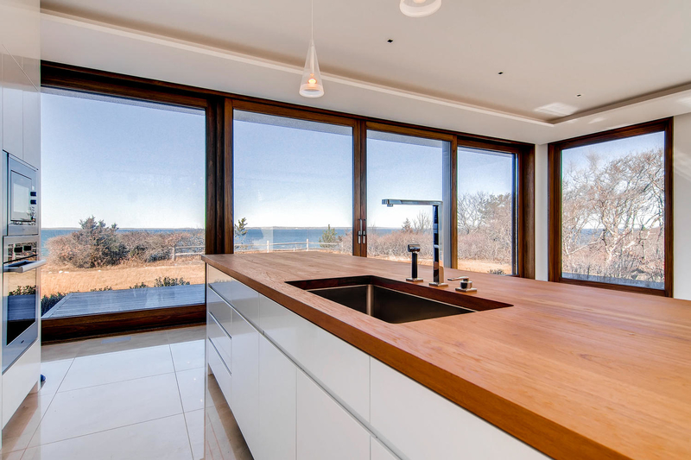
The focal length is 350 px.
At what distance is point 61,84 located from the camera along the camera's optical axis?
11.0ft

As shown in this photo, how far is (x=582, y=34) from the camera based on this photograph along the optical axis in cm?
310

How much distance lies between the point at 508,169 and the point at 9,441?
7003 mm

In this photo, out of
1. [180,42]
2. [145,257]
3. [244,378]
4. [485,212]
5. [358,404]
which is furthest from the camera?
[485,212]

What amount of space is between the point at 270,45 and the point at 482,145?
4.20 m

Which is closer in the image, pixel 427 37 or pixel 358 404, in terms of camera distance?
pixel 358 404

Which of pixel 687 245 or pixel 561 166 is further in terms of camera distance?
pixel 561 166

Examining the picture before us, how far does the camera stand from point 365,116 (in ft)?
15.8

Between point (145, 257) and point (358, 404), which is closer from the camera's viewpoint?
point (358, 404)

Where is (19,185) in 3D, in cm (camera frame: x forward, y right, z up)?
(198, -184, 25)

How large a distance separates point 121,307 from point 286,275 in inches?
118

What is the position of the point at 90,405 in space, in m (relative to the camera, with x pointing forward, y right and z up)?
(2.13, -1.55, -1.07)

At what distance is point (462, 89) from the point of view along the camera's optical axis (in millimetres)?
4309

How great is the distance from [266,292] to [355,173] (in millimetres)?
3723

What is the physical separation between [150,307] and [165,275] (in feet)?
1.18

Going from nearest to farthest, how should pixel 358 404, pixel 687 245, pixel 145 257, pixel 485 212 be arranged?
1. pixel 358 404
2. pixel 145 257
3. pixel 687 245
4. pixel 485 212

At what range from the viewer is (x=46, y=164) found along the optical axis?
3.34m

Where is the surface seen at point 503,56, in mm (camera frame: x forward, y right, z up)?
(3486, 1581, 1731)

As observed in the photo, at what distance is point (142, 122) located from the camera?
3744 mm

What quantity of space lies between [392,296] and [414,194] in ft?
13.4

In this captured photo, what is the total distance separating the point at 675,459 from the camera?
30 cm

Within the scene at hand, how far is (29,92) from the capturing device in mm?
2143

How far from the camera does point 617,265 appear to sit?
5438 mm
